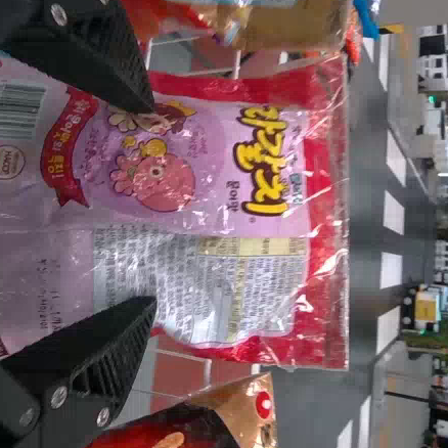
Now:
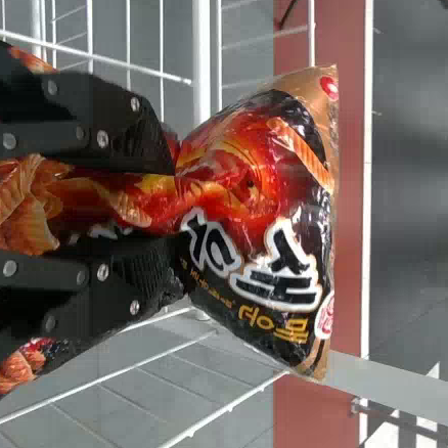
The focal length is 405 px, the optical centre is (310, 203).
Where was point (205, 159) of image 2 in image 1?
moved
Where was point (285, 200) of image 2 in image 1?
moved
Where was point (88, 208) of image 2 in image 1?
out of view
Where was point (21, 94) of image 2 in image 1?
moved
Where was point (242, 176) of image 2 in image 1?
moved
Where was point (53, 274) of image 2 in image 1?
on the gripper
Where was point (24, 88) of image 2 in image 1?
moved
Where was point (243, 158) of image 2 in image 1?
moved
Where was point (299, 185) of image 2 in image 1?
moved
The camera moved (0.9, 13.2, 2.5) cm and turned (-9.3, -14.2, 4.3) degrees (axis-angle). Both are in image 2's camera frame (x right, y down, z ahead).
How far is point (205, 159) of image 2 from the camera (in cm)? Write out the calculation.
In image 1: it moved, so can't triangulate
Estimated depth ~ 16.3 cm
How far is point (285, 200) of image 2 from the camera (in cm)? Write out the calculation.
In image 1: it moved, so can't triangulate
Estimated depth ~ 15.9 cm
